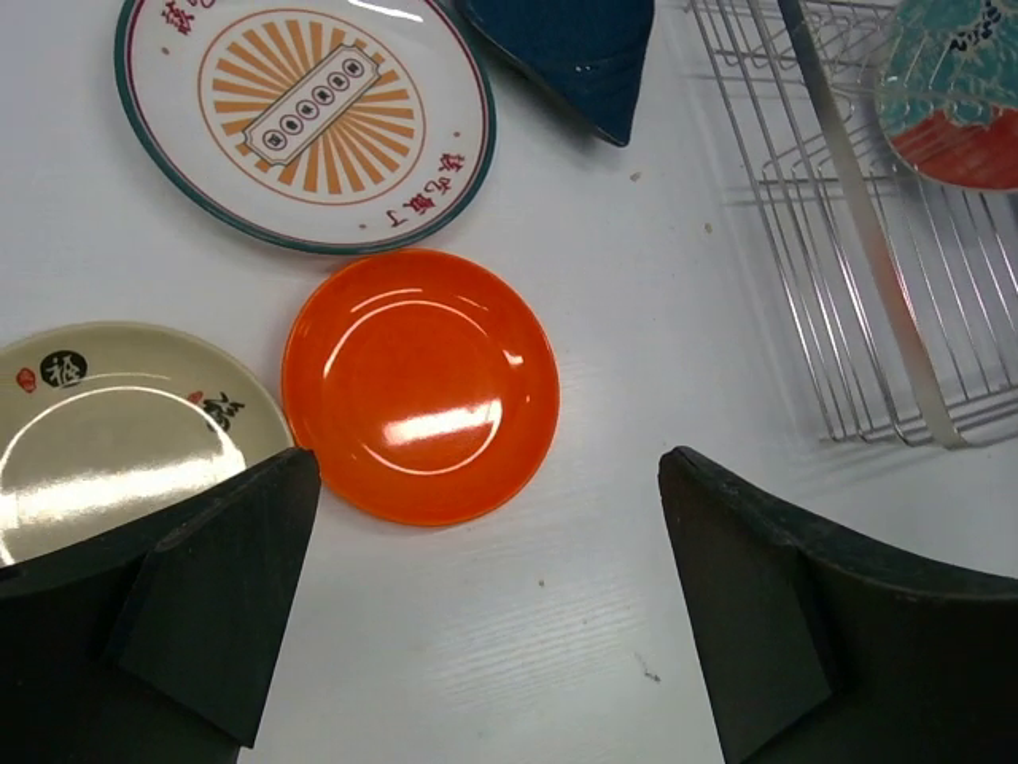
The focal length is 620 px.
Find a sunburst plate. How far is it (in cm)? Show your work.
Location: (303, 120)
Opposite edges: (134, 127), (493, 127)
Size in the image = 493 - 134 = 359 px
Physical size ≈ 19.0 cm
Distance = focal length * physical size / size in the image = 620 * 19.0 / 359 = 32.8 cm
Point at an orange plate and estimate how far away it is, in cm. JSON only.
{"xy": [422, 382], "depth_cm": 33.7}
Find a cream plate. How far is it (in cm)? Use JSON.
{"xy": [113, 438], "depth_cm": 27.9}
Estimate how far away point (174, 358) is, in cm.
29.1
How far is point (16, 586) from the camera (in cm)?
7.1
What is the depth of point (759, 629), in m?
0.094
